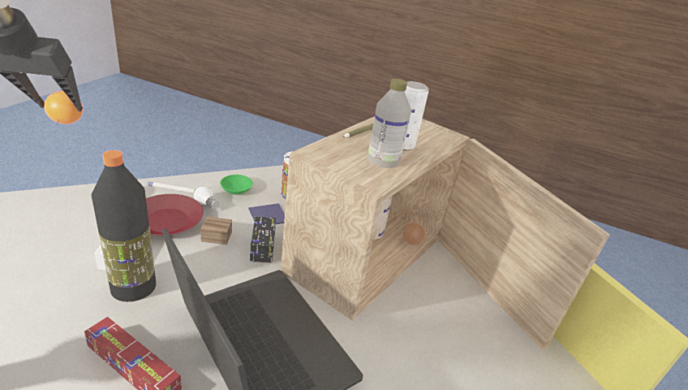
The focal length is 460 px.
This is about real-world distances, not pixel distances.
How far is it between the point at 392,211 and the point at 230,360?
723 mm

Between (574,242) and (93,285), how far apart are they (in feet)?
3.112

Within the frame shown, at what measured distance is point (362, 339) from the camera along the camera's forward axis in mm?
914

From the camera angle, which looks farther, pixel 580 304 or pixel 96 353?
pixel 580 304

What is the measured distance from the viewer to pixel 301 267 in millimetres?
991

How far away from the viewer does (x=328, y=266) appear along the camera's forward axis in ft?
3.058

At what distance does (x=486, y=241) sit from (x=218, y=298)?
0.605 m

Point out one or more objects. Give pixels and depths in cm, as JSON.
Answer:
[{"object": "box", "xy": [263, 240], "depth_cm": 105.2}, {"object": "marker", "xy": [171, 187], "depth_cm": 125.3}, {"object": "block", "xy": [216, 230], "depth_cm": 108.0}, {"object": "bottle", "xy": [123, 231], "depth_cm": 82.4}]

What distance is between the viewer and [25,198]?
1146 millimetres

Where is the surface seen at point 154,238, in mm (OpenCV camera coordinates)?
(-449, 103, 1084)

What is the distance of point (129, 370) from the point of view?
0.748 metres

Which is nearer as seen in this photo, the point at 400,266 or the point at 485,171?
the point at 485,171

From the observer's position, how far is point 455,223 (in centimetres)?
114.3

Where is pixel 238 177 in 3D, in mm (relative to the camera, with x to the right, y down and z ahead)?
(-306, -50, 1321)

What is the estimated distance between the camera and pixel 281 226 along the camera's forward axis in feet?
3.897

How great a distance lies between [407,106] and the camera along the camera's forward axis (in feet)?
2.748

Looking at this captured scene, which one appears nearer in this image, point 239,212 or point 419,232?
point 419,232

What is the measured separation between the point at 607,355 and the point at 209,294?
0.790 meters
